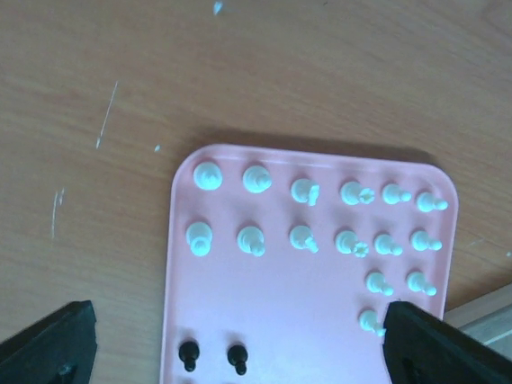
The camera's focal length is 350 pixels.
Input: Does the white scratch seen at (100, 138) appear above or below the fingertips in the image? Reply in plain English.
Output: In the image, the white scratch seen at (100, 138) is above the fingertips.
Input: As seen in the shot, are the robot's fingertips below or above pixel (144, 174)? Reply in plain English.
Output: In the shot, the robot's fingertips are below pixel (144, 174).
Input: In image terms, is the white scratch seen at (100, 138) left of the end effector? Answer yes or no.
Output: yes
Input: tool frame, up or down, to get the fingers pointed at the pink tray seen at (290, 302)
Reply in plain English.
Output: For pointing at the pink tray seen at (290, 302), the required vertical shift in the gripper frame is down.
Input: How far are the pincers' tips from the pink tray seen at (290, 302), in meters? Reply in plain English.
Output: The pink tray lies roughly 0.19 m from the fingertips.
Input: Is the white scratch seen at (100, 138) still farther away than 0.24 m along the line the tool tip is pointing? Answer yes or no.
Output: no
